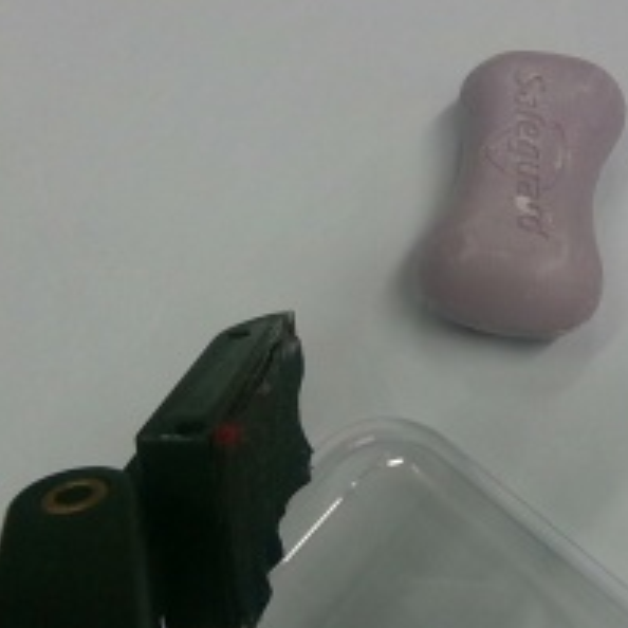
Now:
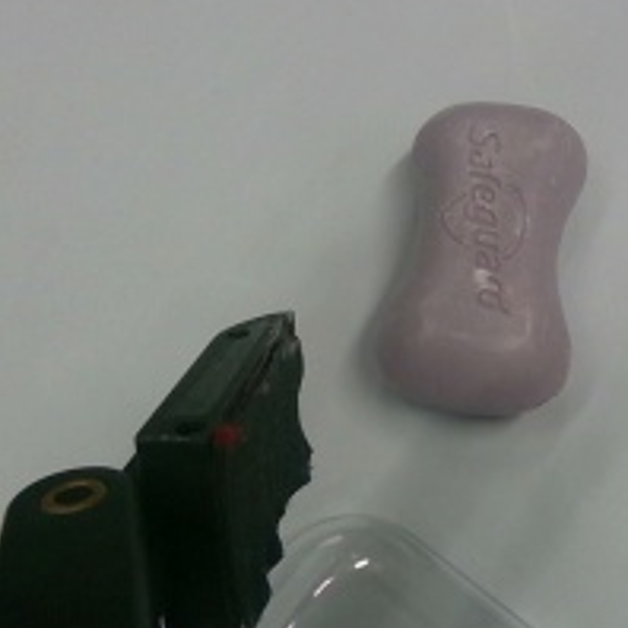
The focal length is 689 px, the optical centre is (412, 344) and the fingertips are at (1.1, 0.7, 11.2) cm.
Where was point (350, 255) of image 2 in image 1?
[396, 186]
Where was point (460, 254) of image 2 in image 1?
[503, 182]
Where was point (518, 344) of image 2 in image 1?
[555, 265]
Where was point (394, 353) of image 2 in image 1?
[436, 273]
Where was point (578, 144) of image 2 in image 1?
[618, 92]
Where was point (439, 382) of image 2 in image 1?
[478, 296]
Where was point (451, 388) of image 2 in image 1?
[489, 304]
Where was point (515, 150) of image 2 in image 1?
[559, 92]
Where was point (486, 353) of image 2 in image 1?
[525, 272]
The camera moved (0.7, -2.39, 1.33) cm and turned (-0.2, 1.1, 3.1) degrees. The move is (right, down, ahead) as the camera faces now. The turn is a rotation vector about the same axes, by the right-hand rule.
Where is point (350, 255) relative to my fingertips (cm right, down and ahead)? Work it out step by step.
Same point in image 1: (396, 186)
Lens distortion: small
With the camera's turn undone = (396, 186) rotated by (0.2, -1.1, -3.1) degrees = (374, 185)
Disparity in y = 185 - 255 = -70 px
Pixels from centre = 185 - 344 = -159 px
Depth = (focal length · move down - pixels from centre · move ahead) / disparity = (689 · (-2.39) - (-159) · 1.33) / (-70) = (-1646.71 - (-211.47)) / (-70) = -1435.24 / (-70) = 20.5 cm
Right of the camera = (x - centre x) · depth / focal length = (350 - 412) · 20.5 / 689 = -1.8 cm
Down from the camera = (y - centre y) · depth / focal length = (255 - 344) · 20.5 / 689 = -2.6 cm
Offset = (right, down, depth) - fingertips = (-1.8, -2.6, 20.5) - (1.1, 0.7, 11.2) = (-2.9, -3.3, 9.3) cm
Is that point where the fingertips would close? no
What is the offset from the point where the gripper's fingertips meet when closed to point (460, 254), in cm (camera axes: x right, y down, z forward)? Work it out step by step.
Same point in image 1: (503, 182)
Lens distortion: small
With the camera's turn undone = (503, 182) rotated by (0.2, -1.1, -3.1) degrees = (481, 176)
Disparity in y = 176 - 254 = -78 px
Pixels from centre = 176 - 344 = -168 px
Depth = (focal length · move down - pixels from centre · move ahead) / disparity = (689 · (-2.39) - (-168) · 1.33) / (-78) = (-1646.71 - (-223.44)) / (-78) = -1423.27 / (-78) = 18.2 cm
Right of the camera = (x - centre x) · depth / focal length = (460 - 412) · 18.2 / 689 = 1.3 cm
Down from the camera = (y - centre y) · depth / focal length = (254 - 344) · 18.2 / 689 = -2.4 cm
Offset = (right, down, depth) - fingertips = (1.3, -2.4, 18.2) - (1.1, 0.7, 11.2) = (0.2, -3.1, 7.0) cm
Is that point where the fingertips would close? no
